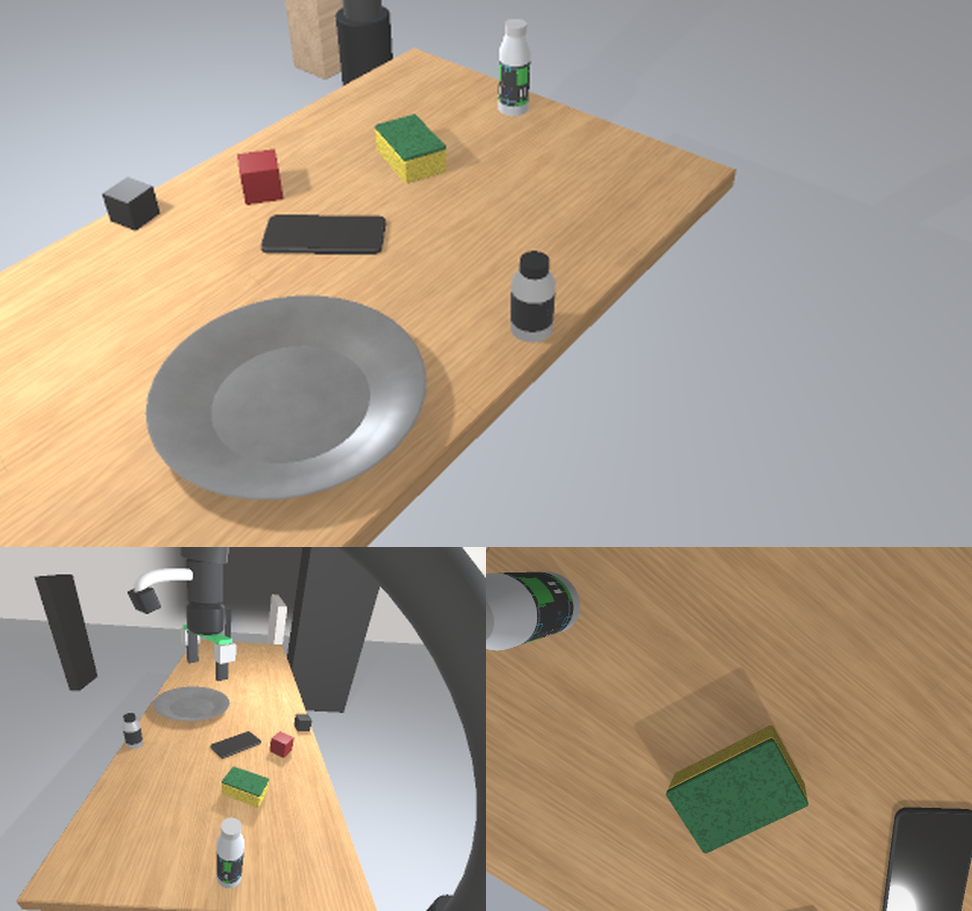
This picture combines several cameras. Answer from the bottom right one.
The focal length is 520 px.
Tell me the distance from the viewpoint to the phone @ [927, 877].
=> 437 millimetres
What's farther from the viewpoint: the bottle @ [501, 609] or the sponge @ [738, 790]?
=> the sponge
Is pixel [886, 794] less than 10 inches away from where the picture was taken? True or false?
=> false
